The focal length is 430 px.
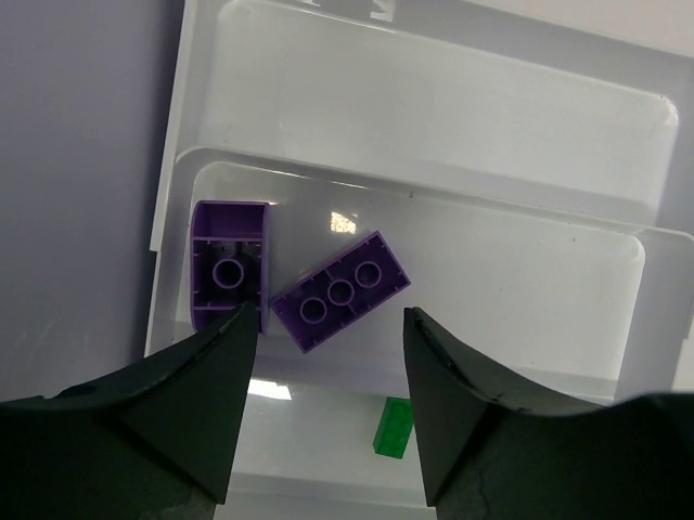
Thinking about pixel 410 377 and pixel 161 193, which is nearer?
pixel 410 377

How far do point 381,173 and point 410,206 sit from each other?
0.078 feet

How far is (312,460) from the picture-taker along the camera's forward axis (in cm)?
23.8

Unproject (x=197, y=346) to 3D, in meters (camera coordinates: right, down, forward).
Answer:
(-0.036, 0.020, 0.102)

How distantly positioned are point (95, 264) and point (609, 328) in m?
0.271

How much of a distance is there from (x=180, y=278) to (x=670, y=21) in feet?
1.006

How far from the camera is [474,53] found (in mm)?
226

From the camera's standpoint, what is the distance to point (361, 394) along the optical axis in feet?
0.779

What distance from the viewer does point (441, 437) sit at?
9.2cm

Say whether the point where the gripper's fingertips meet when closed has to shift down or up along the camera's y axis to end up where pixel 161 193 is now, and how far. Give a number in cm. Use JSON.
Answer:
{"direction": "up", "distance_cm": 4.7}

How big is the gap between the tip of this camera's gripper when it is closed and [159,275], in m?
0.089

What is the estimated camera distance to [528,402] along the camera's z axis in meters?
0.068

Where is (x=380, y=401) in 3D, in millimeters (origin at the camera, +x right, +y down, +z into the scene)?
(19, 78, 239)

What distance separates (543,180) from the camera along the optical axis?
23.6cm

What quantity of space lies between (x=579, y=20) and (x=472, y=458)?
25.9cm

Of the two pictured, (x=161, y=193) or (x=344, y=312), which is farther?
(x=344, y=312)

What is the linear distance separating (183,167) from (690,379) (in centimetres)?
29.9

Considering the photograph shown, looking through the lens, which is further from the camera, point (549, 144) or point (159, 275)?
point (549, 144)

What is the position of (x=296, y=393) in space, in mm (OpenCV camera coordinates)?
(-27, 72, 234)

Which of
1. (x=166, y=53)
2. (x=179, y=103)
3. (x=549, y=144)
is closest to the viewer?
(x=179, y=103)

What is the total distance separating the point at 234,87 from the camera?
0.215 metres

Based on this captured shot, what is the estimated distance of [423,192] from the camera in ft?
0.753

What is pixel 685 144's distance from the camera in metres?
0.245

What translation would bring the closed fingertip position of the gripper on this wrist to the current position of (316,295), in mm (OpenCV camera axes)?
(-9, -2, 61)

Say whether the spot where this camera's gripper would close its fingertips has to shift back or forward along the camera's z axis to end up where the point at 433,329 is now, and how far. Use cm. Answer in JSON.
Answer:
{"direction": "back", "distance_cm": 3.2}

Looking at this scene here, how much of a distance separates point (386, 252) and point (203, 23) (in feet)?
0.459

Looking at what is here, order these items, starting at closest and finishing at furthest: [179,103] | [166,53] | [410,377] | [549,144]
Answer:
1. [410,377]
2. [179,103]
3. [166,53]
4. [549,144]
